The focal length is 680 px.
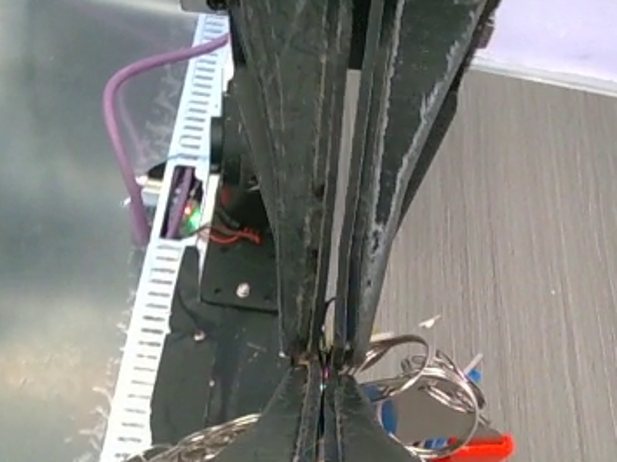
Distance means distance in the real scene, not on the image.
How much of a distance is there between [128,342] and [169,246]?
3.60 inches

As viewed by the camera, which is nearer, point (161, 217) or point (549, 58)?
point (161, 217)

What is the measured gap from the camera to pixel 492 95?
0.734 meters

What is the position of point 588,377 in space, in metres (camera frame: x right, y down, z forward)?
(0.238, 0.124, 0.561)

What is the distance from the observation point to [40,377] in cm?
49.6

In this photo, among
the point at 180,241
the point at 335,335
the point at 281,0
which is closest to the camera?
the point at 281,0

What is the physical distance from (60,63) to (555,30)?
53.4cm

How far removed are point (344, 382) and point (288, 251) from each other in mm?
28

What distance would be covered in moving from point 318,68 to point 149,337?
436mm

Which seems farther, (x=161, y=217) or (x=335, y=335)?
(x=161, y=217)

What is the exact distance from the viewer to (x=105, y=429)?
48.1 cm

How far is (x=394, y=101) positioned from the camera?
124 millimetres

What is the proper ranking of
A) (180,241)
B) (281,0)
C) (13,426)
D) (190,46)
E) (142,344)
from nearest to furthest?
(281,0), (13,426), (142,344), (180,241), (190,46)

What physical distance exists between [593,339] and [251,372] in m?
0.301

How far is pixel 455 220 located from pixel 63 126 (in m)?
0.365

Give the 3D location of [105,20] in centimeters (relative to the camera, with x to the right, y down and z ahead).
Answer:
(-20.1, -20.8, 71.0)

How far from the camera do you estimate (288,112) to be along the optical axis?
12.6 cm

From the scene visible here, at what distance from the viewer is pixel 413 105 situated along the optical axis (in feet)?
0.407

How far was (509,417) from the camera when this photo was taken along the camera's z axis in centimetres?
53.1

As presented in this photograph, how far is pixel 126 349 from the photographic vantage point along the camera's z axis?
518 millimetres

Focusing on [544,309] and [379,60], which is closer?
[379,60]

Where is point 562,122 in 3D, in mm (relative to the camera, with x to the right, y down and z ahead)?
(269, -114, 727)

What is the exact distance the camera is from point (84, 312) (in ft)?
1.738
